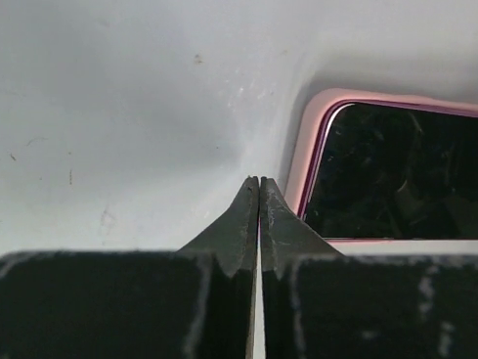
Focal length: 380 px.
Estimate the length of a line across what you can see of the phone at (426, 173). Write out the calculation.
Real size ≈ 7.1 cm
Endpoints: (420, 238), (433, 99)
Size in pixels = √((433 - 420)² + (238 - 99)²) = 140 px
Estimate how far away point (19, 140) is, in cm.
12.9
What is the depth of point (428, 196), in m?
0.19
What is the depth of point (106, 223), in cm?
15.1
